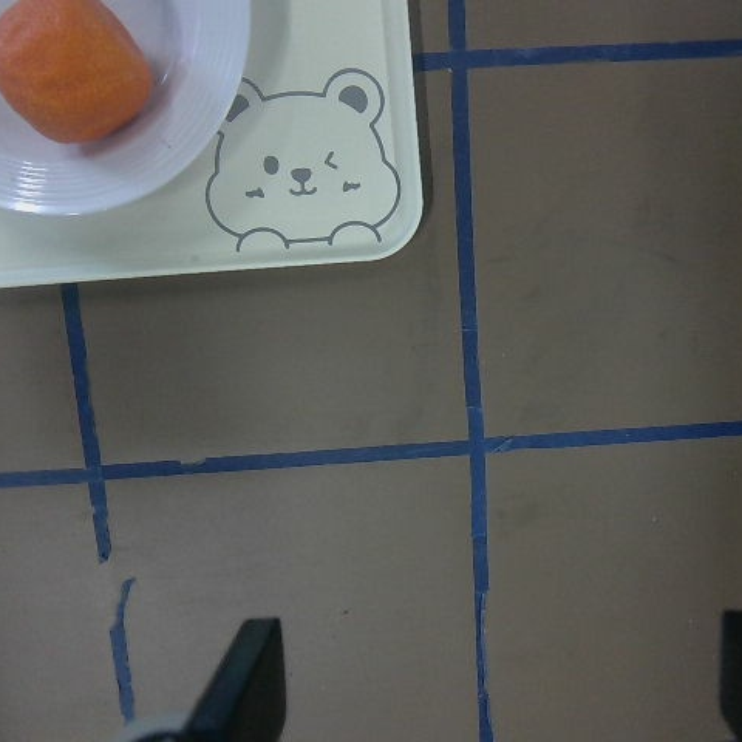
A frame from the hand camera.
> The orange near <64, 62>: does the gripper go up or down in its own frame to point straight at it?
up
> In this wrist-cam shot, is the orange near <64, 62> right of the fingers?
no
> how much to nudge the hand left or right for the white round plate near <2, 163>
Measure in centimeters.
27.0 cm left
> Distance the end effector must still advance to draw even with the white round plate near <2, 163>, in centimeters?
27.4 cm
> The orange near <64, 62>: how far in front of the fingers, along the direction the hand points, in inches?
8.4 in
